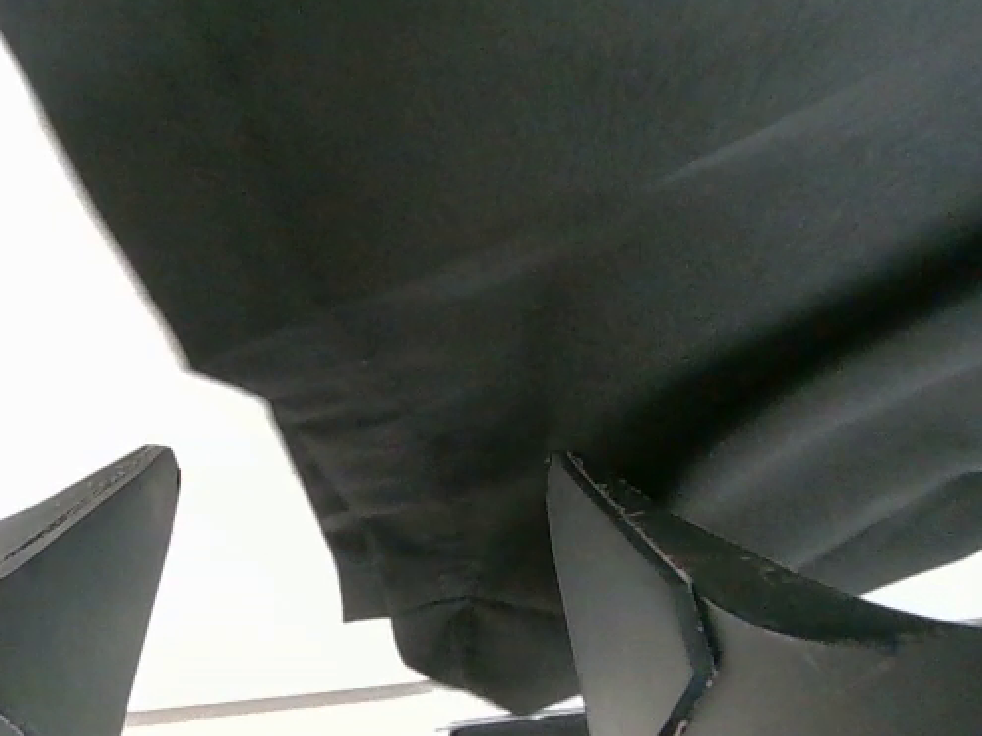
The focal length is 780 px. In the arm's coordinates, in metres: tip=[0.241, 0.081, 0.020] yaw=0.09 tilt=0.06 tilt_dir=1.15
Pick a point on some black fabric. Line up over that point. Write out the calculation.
Black fabric: pixel (645, 183)
Spot straight below the gripper: (357, 425)
Gap right in the picture ≈ 0.038 m
Gap up in the picture ≈ 0.065 m
Picture right, in the arm's axes = (cos(yaw), sin(yaw)) = (cos(0.09), sin(0.09)) = (0.996, 0.090)
Picture up, in the arm's axes = (-sin(yaw), cos(yaw)) = (-0.090, 0.996)
Move = gap right × picture right + gap up × picture up = 0.038 × (0.996, 0.090) + 0.065 × (-0.090, 0.996) = (0.032, 0.068) m
Goal = tip + move = (0.241, 0.081) + (0.032, 0.068) = (0.273, 0.149) m
Distance to move = √(0.032² + 0.068²) = 0.075 m
Lined up before the move (within 0.02 m)? 0.075 ≥ 0.02, so no
